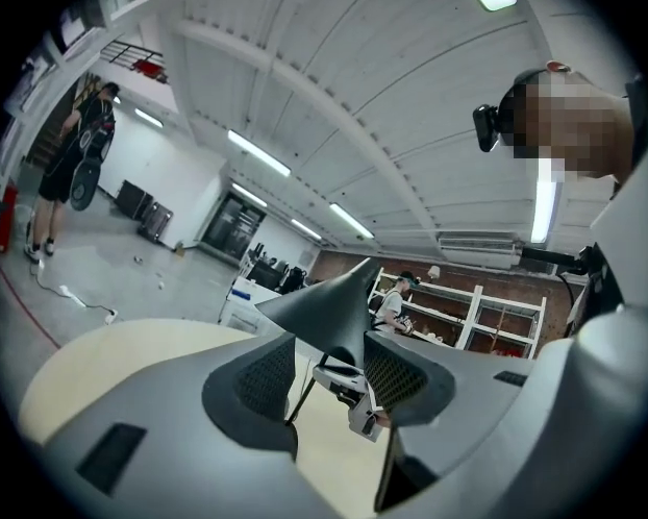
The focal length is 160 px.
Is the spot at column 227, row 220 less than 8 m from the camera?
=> yes
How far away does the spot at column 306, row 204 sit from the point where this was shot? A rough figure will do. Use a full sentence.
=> From the lens, the spot at column 306, row 204 is about 4.3 m away.
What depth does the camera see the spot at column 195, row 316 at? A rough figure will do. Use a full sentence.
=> Seen from the camera, the spot at column 195, row 316 lies at a depth of 1.6 m.
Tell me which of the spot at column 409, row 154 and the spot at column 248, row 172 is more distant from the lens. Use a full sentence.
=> From the camera's viewpoint, the farther of the spot at column 409, row 154 and the spot at column 248, row 172 is the spot at column 248, row 172.
